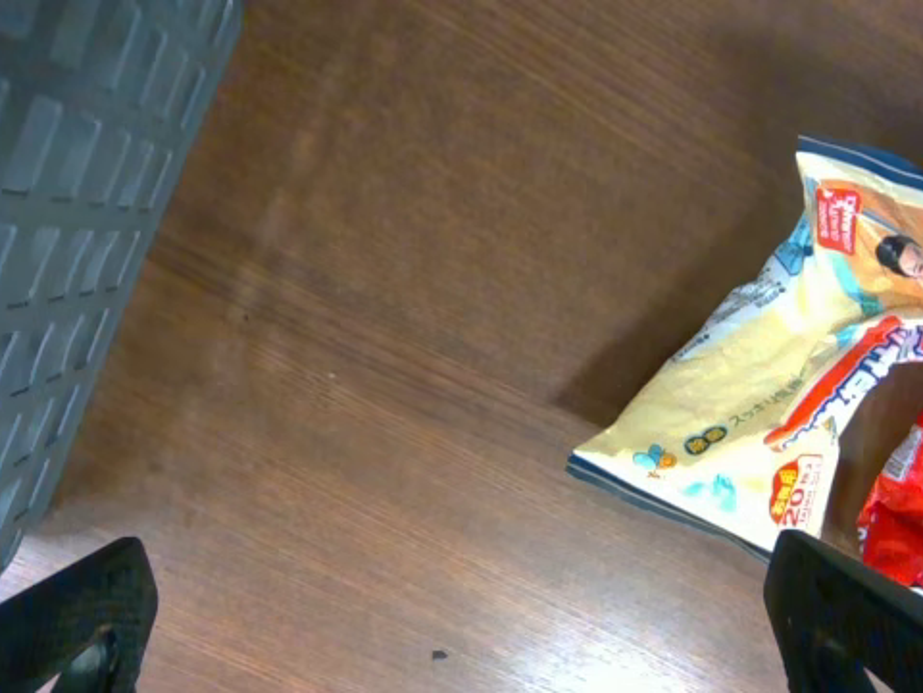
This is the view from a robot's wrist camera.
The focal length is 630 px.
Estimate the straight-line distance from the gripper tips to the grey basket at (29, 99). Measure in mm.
Looks like 160 mm.
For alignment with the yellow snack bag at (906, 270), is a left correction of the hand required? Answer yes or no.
no
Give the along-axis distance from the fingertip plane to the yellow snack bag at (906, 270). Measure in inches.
Approx. 6.0 in.
